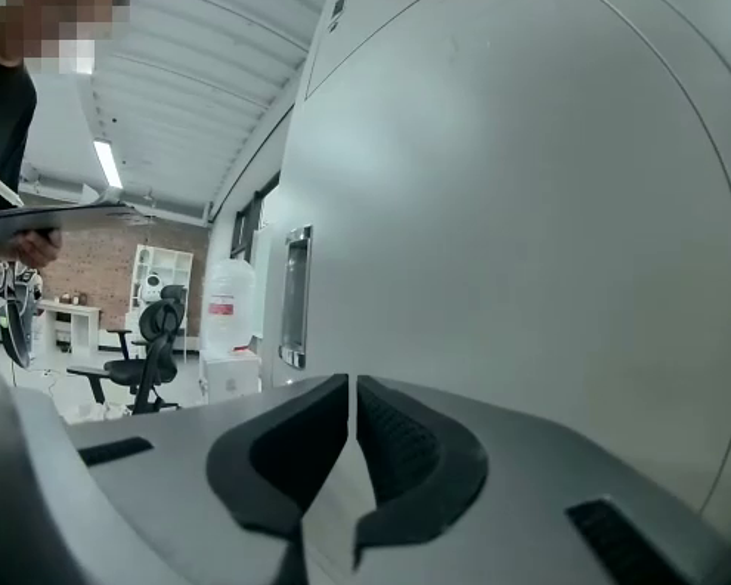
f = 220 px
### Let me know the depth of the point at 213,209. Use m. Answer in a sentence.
The z-distance from the camera to the point at 213,209 is 3.464 m.

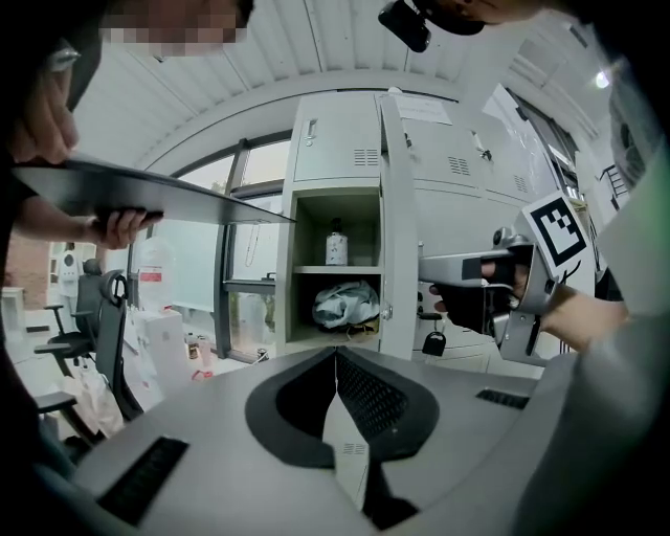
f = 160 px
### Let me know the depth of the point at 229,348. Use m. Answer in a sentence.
The z-distance from the camera to the point at 229,348 is 1.235 m.

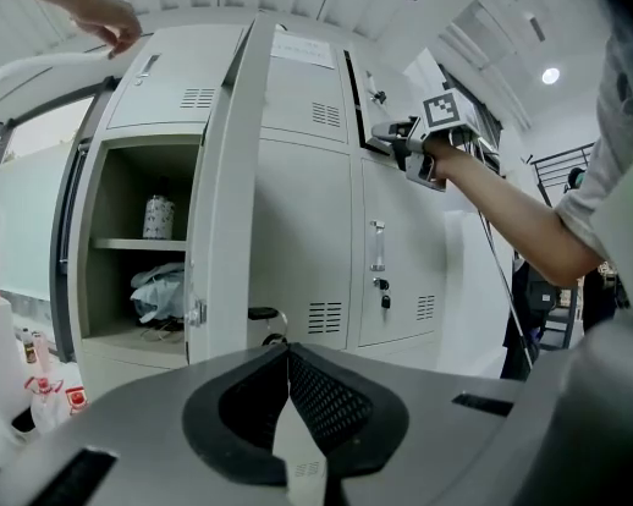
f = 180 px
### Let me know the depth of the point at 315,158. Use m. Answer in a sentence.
The z-distance from the camera to the point at 315,158 is 0.362 m.

